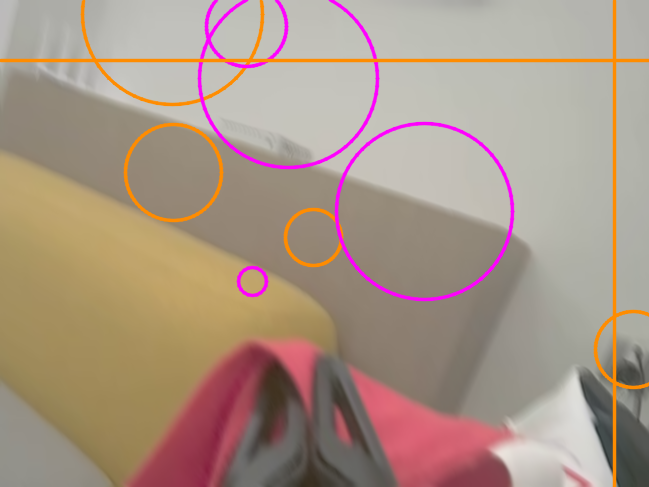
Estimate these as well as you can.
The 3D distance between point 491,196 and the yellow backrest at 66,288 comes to 86.3cm.
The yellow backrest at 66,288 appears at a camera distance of 97.4cm.
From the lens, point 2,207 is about 113.3cm away.
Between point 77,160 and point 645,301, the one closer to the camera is point 645,301.
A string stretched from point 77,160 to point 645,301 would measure 138.2cm.
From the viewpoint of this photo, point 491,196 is 121.6cm away.
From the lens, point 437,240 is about 98.2cm away.
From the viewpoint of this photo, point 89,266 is 96.4cm away.
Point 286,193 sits 115.4cm from the camera.
